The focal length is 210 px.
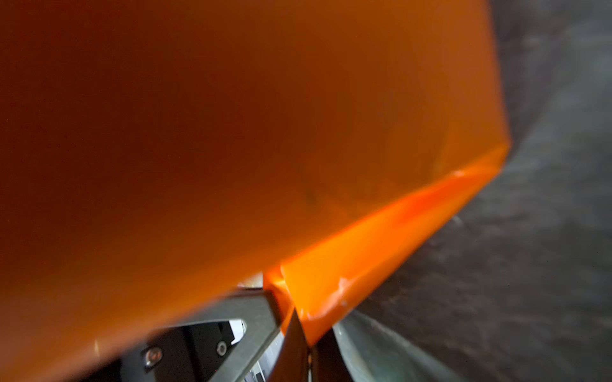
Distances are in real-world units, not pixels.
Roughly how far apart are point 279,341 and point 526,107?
0.557ft

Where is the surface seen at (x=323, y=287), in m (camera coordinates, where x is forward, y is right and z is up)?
(0.097, 0.006, -0.044)

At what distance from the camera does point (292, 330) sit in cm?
7.1

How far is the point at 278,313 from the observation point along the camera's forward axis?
0.097 m

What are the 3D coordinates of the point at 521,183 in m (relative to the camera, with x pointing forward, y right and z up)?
(0.044, 0.043, 0.000)

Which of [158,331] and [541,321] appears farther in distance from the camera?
[158,331]

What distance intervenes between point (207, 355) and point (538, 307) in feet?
0.455

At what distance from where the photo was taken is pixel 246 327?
0.098 meters

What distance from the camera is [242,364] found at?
0.098 metres

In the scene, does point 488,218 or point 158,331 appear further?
point 158,331

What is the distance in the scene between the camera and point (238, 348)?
0.098m

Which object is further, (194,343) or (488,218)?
(194,343)

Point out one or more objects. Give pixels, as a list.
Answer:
- paper (232, 132)

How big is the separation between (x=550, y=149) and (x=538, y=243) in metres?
0.017

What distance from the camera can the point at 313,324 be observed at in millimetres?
73

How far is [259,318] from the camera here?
0.096 meters

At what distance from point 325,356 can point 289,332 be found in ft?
0.046

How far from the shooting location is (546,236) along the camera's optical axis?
4.0cm
